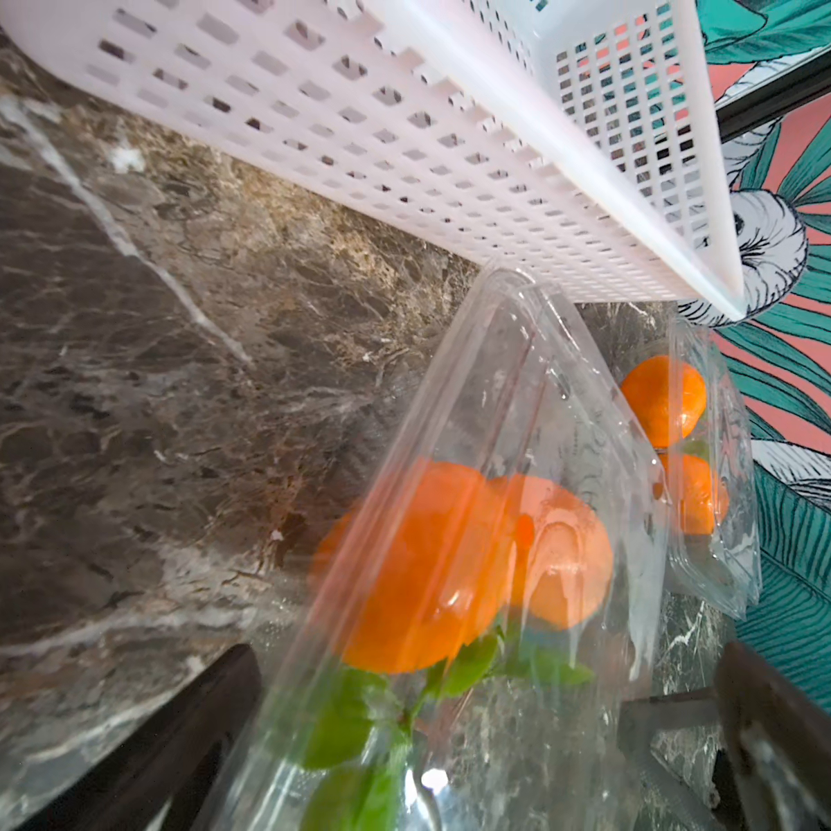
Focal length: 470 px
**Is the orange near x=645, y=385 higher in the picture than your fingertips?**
Yes.

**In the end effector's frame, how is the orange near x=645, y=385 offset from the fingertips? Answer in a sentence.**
Move the gripper 0.115 m right, 0.050 m down and 0.238 m forward.

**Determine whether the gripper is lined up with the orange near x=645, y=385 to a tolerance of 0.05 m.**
No

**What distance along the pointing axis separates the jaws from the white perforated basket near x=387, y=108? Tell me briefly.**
That'd be 0.068 m.

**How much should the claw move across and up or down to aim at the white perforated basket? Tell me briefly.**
0.023 m left and 0.097 m up, then it's aligned.

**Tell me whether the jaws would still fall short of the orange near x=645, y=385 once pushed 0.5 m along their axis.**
No

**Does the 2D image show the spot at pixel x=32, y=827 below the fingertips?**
Yes.

